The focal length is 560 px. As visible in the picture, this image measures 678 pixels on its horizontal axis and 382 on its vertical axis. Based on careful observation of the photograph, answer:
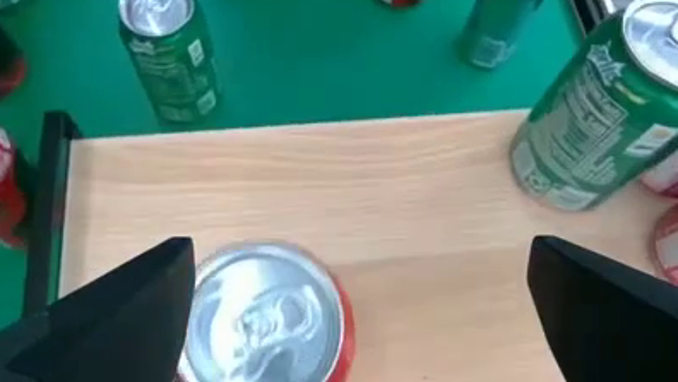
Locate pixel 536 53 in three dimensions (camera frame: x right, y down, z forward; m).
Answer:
(0.197, -0.137, 0.554)

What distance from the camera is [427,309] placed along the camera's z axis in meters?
0.307

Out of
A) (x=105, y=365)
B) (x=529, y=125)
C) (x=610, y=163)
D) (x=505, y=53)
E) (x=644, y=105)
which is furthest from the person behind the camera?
(x=505, y=53)

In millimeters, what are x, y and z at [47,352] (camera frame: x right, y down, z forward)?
(-33, 18, 62)

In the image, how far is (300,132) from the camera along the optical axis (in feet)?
1.117

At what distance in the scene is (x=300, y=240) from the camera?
315 millimetres

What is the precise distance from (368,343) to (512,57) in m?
0.365

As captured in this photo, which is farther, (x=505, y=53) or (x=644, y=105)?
(x=505, y=53)

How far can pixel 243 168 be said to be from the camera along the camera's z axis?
329 millimetres

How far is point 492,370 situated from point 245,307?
170 millimetres

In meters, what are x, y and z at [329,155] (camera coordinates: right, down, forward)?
(-0.006, -0.022, 0.336)

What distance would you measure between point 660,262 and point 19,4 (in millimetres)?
581

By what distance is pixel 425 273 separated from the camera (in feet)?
1.030

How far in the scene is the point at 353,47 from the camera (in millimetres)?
541

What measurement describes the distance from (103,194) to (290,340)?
0.621 feet

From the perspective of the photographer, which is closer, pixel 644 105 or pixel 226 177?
pixel 644 105

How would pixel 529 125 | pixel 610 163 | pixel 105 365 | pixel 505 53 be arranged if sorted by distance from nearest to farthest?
1. pixel 105 365
2. pixel 610 163
3. pixel 529 125
4. pixel 505 53

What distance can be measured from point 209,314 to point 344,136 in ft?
0.604

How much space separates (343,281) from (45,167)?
0.558 ft

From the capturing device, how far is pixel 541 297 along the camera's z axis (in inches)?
4.15

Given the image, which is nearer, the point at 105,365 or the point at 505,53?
the point at 105,365

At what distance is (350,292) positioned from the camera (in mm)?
306

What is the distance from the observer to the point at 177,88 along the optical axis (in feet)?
1.433
